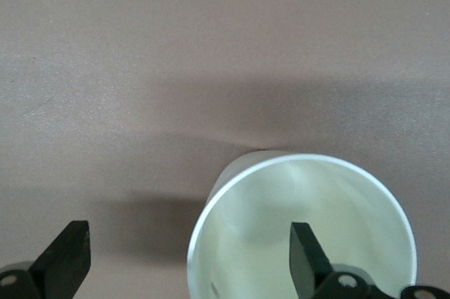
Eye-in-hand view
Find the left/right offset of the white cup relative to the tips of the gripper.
2.4 cm right.

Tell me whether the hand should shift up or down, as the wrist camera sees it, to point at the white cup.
Down.

